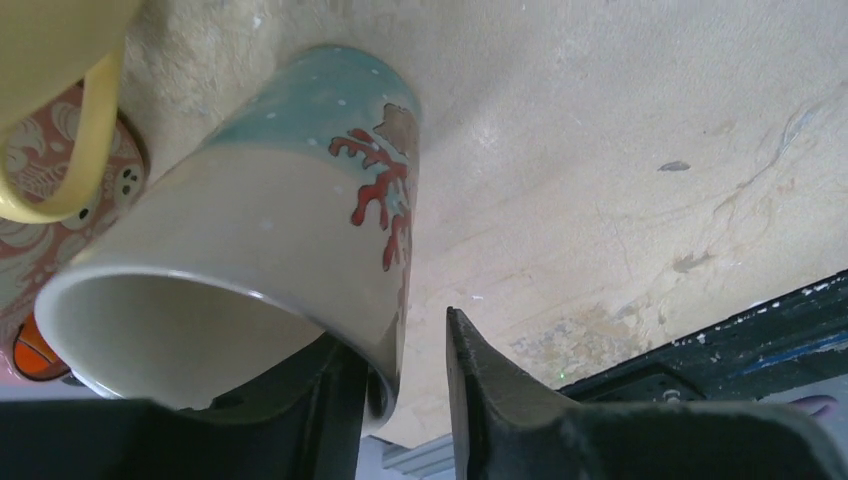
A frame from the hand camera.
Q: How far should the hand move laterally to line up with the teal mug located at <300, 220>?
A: left 24 millimeters
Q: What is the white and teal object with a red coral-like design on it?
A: A mug
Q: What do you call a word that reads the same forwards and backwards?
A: A palindrome
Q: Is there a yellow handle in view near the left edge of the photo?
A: Yes, there is.
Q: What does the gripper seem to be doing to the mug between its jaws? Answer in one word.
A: Grasping
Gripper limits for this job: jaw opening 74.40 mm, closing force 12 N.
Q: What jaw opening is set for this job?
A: The jaw opening is set to 74.40 mm.
